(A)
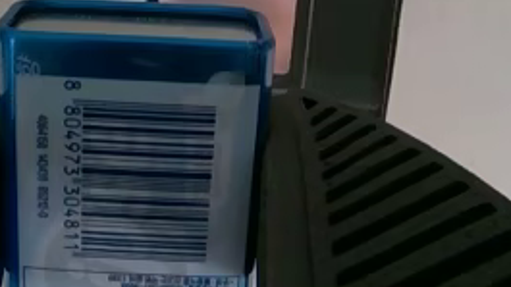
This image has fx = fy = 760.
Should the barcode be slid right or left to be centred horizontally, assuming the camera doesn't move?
right
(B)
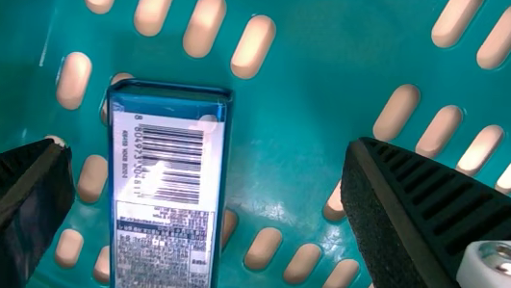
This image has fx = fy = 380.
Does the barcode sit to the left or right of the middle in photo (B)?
left
